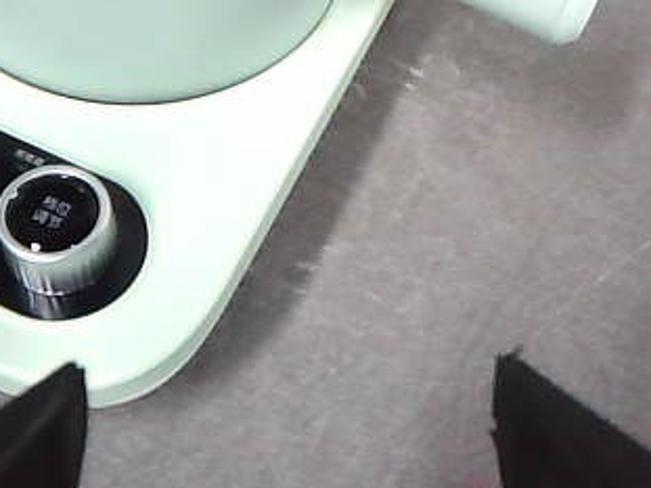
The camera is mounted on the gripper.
which nearer the surface at (220,57) or the surface at (476,323): the surface at (220,57)
camera range to the surface at (11,93): 31 cm
depth reading for the surface at (264,466): 32 cm
